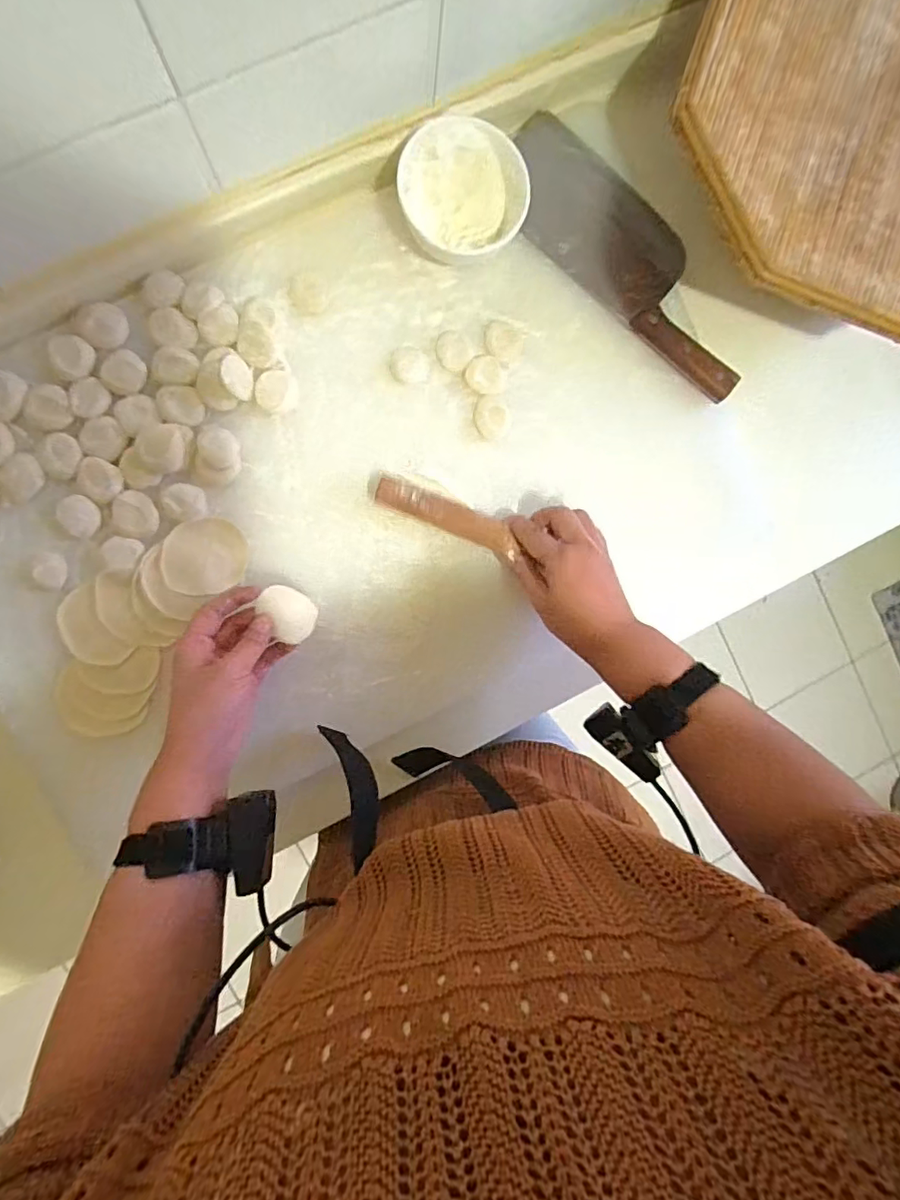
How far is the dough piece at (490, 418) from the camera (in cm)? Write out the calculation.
Edges: (490, 395), (490, 441)
Physical span ≈ 4.5 cm
Span in the image = 441 − 395 = 46 px
Focal length ≈ 550 px
Distance = focal length × physical span / span in the image = 550 × 4.5 / 46 = 53.8 cm
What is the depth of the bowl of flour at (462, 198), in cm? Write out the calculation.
Edges: (447, 113), (447, 265)
Physical span ≈ 13.4 cm
Span in the image = 265 − 113 = 152 px
Distance = focal length × physical span / span in the image = 550 × 13.4 / 152 = 48.5 cm
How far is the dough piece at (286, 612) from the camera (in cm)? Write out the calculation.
Edges: (268, 586), (304, 641)
Physical span ≈ 5.9 cm
Span in the image = √((304 − 268)² + (641 − 586)²) = 66 px
Distance = focal length × physical span / span in the image = 550 × 5.9 / 66 = 49.2 cm
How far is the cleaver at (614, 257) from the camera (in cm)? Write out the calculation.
Edges: (538, 112), (723, 400)
Physical span ≈ 33.0 cm
Span in the image = √((723 − 538)² + (400 − 112)²) = 342 px
Distance = focal length × physical span / span in the image = 550 × 33.0 / 342 = 53.1 cm
